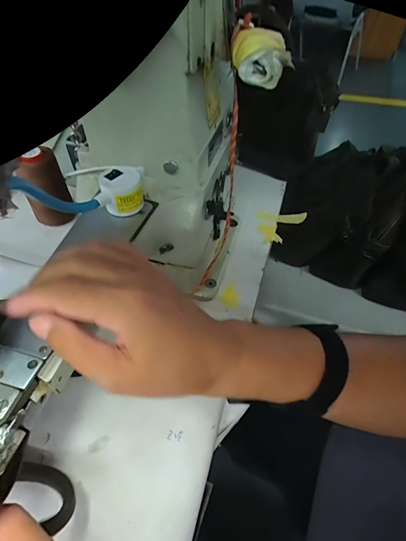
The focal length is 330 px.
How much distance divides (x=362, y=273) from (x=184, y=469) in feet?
1.593

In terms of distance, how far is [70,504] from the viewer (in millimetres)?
253

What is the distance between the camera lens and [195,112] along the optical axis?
0.289m

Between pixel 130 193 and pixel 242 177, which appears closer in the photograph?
pixel 130 193

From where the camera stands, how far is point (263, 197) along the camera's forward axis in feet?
1.841

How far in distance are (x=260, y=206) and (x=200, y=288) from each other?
0.687 ft

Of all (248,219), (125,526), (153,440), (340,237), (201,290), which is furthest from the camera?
(340,237)

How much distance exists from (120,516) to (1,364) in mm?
169

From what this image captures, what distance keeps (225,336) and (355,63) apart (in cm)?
247.5

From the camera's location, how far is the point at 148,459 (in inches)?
11.90

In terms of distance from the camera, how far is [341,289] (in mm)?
688

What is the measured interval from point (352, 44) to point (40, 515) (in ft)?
8.403

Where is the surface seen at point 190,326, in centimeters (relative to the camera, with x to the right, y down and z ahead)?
(-0.8, 3.6, 21.2)

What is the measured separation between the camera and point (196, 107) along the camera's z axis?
11.35 inches

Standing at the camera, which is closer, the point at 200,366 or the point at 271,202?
the point at 200,366

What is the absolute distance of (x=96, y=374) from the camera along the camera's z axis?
0.199m

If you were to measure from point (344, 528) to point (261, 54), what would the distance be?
484mm

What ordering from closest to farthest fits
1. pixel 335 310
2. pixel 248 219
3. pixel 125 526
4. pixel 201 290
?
pixel 125 526 → pixel 201 290 → pixel 248 219 → pixel 335 310

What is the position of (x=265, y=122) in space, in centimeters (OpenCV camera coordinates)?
(9.5, -22.5, 50.1)

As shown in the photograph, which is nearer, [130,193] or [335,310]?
[130,193]

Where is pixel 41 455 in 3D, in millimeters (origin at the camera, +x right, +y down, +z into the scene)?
(-147, 169, 301)

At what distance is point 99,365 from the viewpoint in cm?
19.9

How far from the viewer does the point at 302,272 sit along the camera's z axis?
71.4cm
